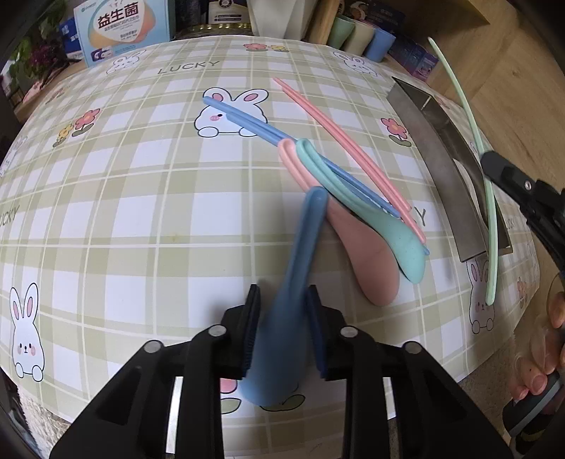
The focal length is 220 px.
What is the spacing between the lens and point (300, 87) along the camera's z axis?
0.756 feet

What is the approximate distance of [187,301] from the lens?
0.398 feet

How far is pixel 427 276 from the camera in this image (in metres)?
0.157

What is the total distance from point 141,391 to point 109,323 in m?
0.094

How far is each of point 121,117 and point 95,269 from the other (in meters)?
0.175

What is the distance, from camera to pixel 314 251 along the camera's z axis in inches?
5.81

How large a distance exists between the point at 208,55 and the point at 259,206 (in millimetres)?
300

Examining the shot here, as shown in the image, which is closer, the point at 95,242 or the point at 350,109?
the point at 95,242

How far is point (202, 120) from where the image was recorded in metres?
0.181

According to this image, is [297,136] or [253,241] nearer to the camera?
[253,241]

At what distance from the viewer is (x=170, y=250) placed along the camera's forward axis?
0.131 m

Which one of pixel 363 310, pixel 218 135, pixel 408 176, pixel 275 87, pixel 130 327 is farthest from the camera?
pixel 275 87

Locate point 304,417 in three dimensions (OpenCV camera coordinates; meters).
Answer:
(0.015, 0.119, 0.103)

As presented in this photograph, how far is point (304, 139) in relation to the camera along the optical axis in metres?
0.156

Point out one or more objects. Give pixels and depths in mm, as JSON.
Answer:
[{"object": "blue spoon", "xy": [300, 254], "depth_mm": 138}, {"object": "teal spoon", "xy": [403, 244], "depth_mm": 142}, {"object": "pink spoon", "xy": [367, 268], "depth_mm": 135}]

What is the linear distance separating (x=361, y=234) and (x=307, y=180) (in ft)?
0.191

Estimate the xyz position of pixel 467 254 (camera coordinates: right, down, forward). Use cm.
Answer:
(19.1, 2.0, 16.0)

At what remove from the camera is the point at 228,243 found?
140mm
